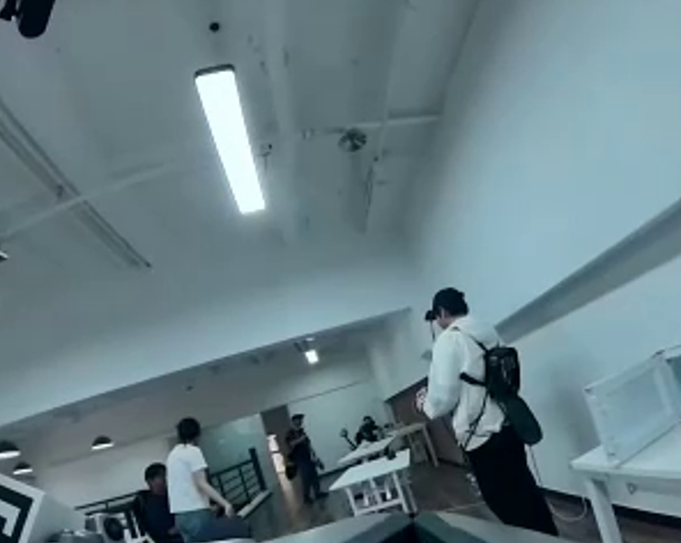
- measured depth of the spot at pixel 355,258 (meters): 3.96
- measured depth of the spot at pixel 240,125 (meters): 2.04
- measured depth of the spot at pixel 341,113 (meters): 2.77
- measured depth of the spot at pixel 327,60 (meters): 2.33
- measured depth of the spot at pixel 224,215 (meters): 3.66
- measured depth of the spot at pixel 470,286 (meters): 2.64
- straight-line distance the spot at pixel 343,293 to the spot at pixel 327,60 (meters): 2.23
